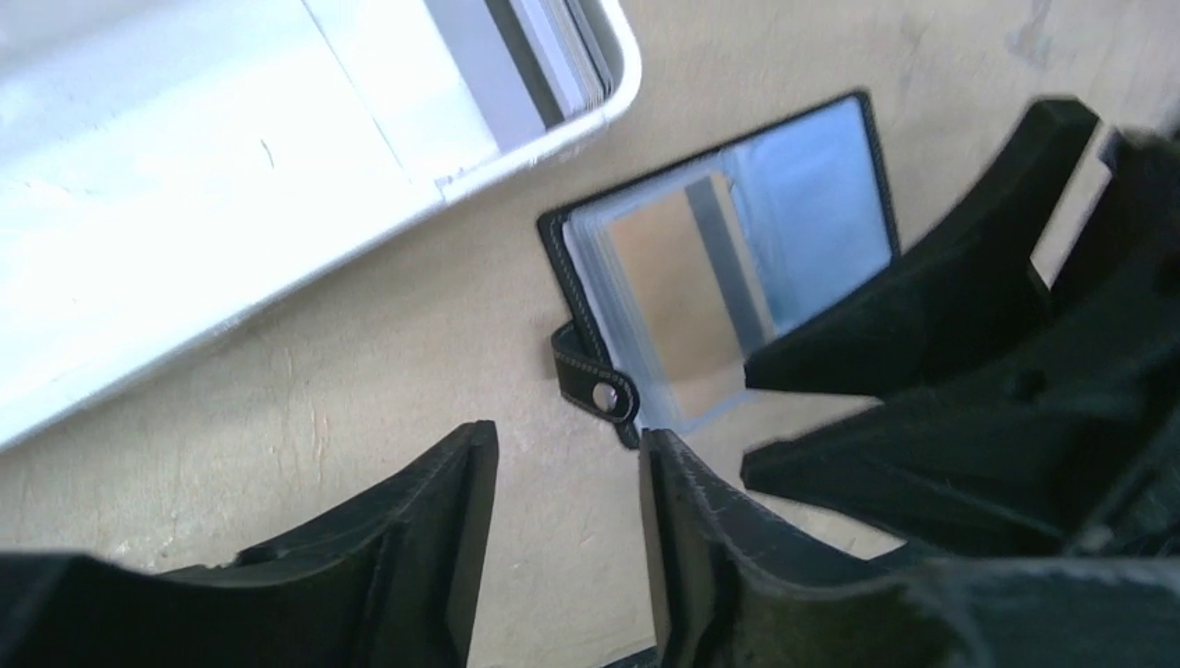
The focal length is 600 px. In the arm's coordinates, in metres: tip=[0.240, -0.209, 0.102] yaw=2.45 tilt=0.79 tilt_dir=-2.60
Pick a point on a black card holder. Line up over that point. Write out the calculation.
Black card holder: at (596, 386)
Spot straight below the gripper: (504, 379)
Error right in the image ≈ 0.026 m
Error up in the image ≈ 0.002 m
Image right, in the arm's axes = (cos(yaw), sin(yaw)) = (cos(2.45), sin(2.45)) = (-0.770, 0.638)
Image up, in the arm's axes = (-sin(yaw), cos(yaw)) = (-0.638, -0.770)
Move = error right × image right + error up × image up = 0.026 × (-0.770, 0.638) + 0.002 × (-0.638, -0.770) = (-0.021, 0.015) m
Target = tip + move = (0.240, -0.209) + (-0.021, 0.015) = (0.219, -0.194) m
Distance to move = √((-0.021)² + 0.015²) = 0.026 m
Already lined up (within 0.02 m)? 0.026 ≥ 0.02, so no
